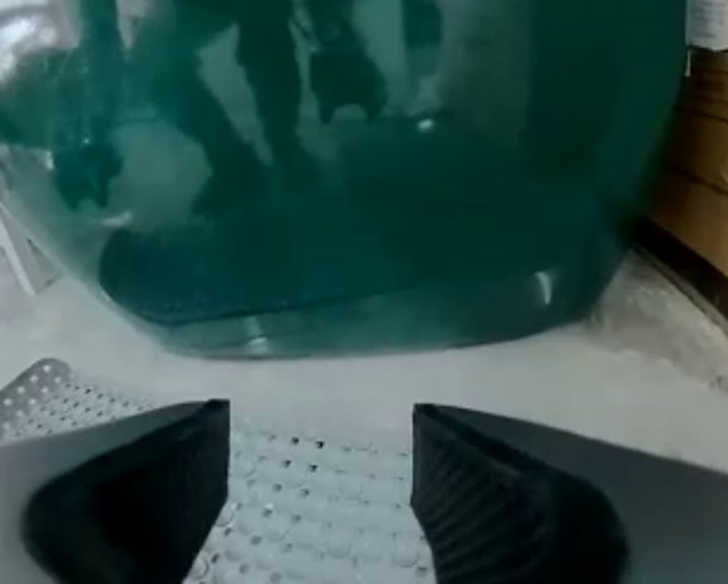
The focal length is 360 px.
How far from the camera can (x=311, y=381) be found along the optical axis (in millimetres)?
464

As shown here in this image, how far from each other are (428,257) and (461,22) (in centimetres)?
22.3

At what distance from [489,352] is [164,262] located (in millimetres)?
424

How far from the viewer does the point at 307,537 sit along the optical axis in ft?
0.950

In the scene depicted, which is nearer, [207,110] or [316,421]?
[207,110]

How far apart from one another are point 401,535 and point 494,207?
0.304 meters

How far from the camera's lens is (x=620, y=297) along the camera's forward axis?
20.79 inches

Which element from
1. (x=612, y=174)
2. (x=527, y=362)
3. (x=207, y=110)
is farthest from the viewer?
(x=527, y=362)

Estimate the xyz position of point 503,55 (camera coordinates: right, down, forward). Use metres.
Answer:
(0.115, -0.178, 0.237)

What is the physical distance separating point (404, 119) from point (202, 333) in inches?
15.10

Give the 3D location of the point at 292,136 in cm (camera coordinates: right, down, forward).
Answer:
(-5.7, -12.8, 27.4)

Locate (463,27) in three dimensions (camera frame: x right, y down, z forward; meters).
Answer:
(0.081, -0.192, 0.221)

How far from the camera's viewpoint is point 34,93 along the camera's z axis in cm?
22.6

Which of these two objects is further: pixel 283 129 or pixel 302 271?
pixel 302 271

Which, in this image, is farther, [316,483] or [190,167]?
[316,483]

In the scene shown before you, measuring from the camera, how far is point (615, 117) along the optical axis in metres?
0.279

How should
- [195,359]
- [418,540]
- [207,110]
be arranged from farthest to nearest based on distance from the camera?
[195,359]
[418,540]
[207,110]

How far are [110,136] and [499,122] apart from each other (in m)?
0.355

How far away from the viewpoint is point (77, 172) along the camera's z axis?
0.289m

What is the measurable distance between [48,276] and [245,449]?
92.0cm

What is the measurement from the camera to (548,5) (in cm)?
21.3

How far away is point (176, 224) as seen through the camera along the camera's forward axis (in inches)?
13.30

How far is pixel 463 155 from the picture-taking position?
0.294 metres
